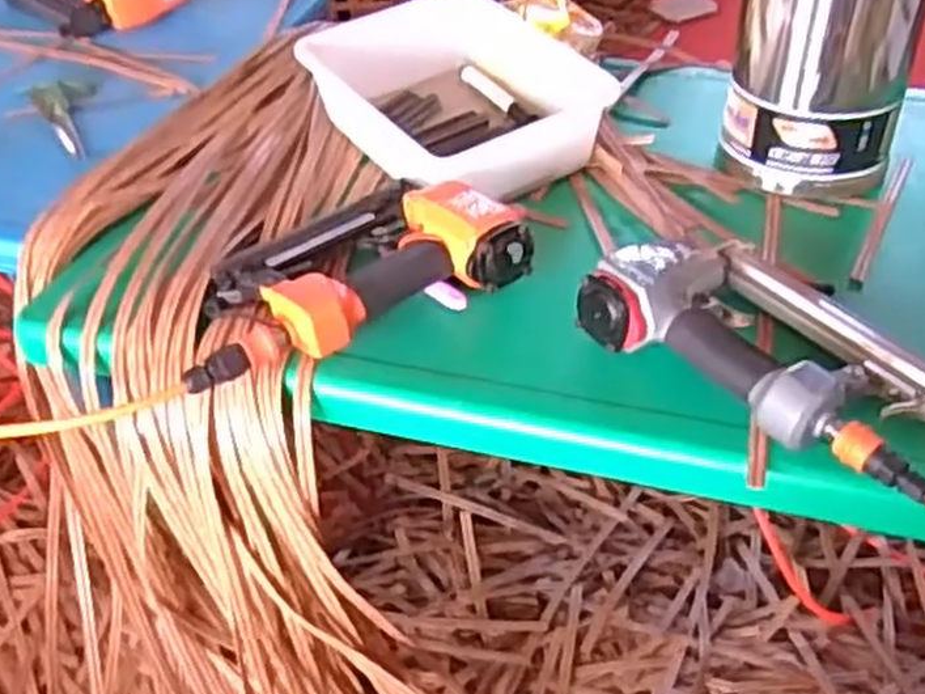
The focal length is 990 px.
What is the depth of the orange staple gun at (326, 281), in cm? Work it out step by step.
Edge pixels: (182, 374), (531, 235)
Actual span ~ 29.8 cm
Span in pixels = sqrt((531 - 182)**2 + (374 - 235)**2) = 376 px
Distance from the camera = focal length * actual span / span in pixels = 990 * 29.8 / 376 = 78.5 cm
